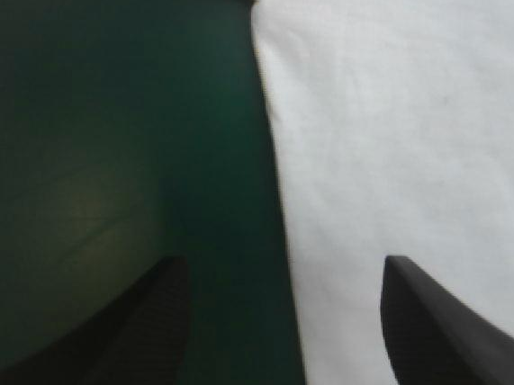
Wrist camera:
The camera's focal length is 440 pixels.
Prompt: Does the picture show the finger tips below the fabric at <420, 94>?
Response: yes

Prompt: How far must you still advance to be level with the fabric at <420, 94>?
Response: 4.7 cm

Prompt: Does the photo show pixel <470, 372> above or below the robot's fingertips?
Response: below

